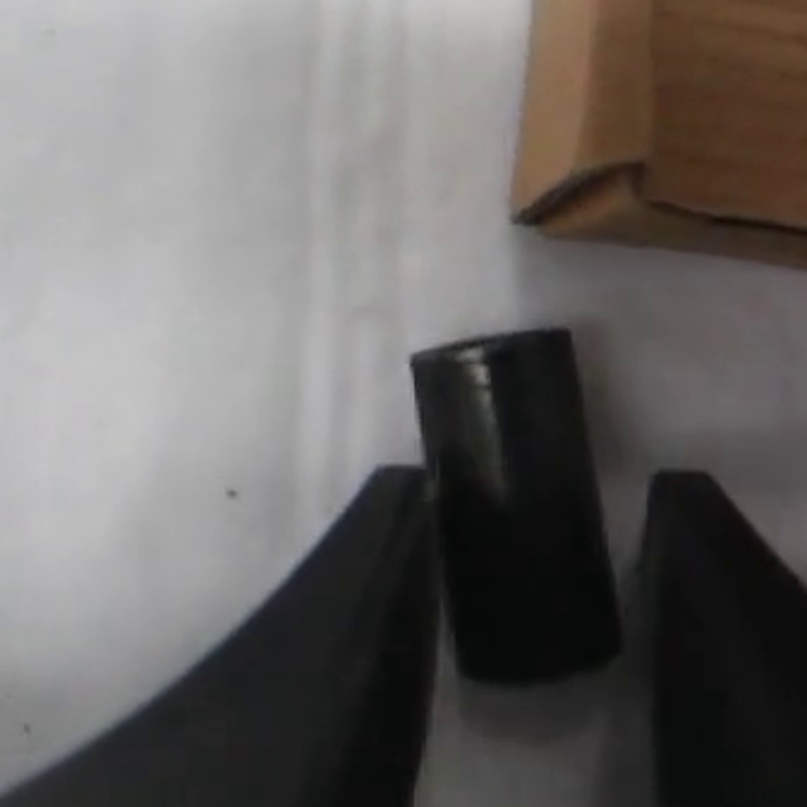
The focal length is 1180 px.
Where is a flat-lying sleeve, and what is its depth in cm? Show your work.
Location: (511, 429)
Edges: (486, 336), (546, 680)
Size in the image = √((546 − 486)² + (680 − 336)²) = 349 px
Real size ≈ 3.4 cm
Distance = focal length × real size / size in the image = 1180 × 3.4 / 349 = 11.5 cm
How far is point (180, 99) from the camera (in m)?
0.129
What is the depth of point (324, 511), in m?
0.128
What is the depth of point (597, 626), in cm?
11.8
